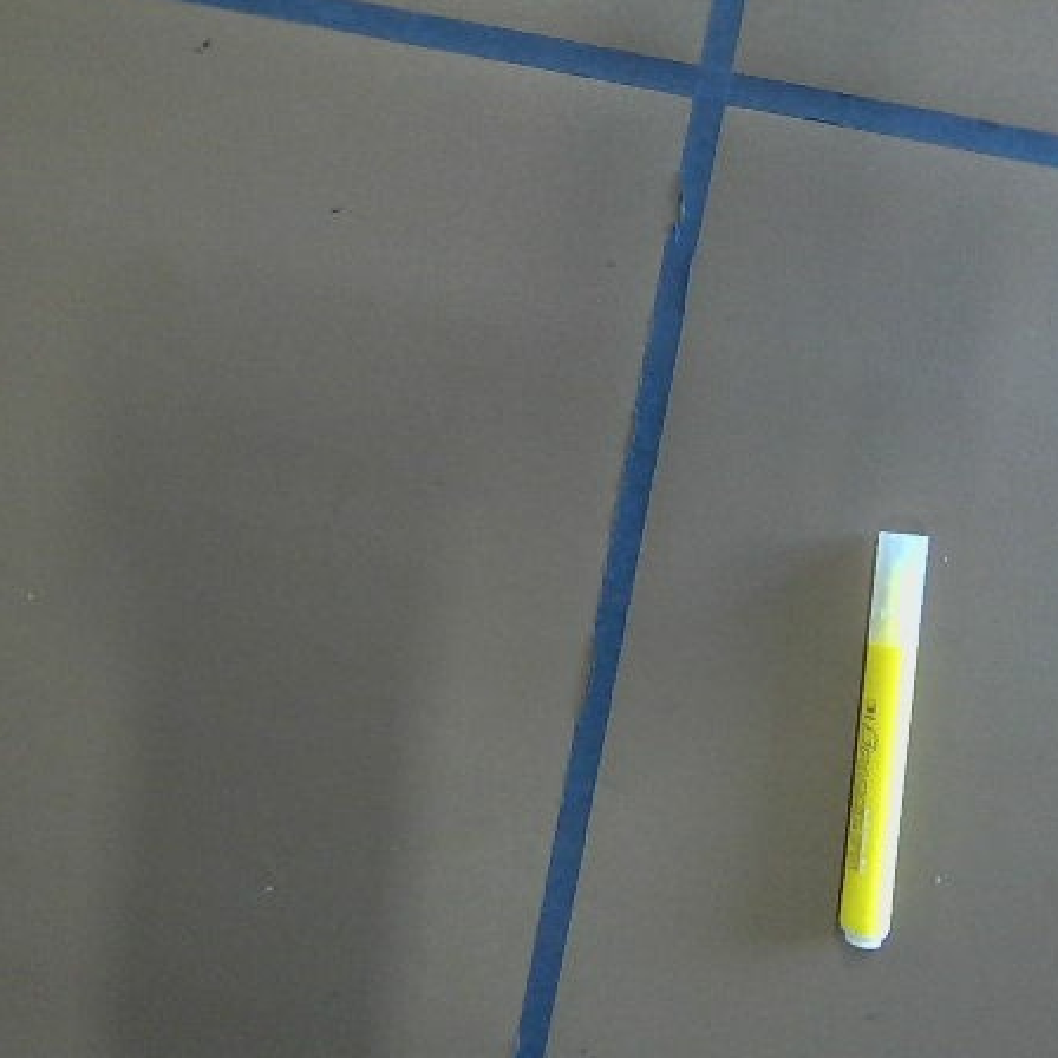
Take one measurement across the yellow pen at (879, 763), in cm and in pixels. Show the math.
Actual size ≈ 13.4 cm
Edges: (861, 948), (903, 534)
Apparent size = √((903 - 861)² + (948 - 534)²) = 416 px
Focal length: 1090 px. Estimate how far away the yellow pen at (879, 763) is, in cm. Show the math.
Depth = focal length · actual size / apparent size = 1090 · 13.4 / 416 = 35.1 cm
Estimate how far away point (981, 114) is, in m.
0.345
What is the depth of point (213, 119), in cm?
34.2
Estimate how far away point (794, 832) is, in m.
0.356
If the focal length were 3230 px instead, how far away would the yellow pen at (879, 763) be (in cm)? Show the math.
Depth = focal length · actual size / apparent size = 3230 · 13.4 / 416 = 104.0 cm
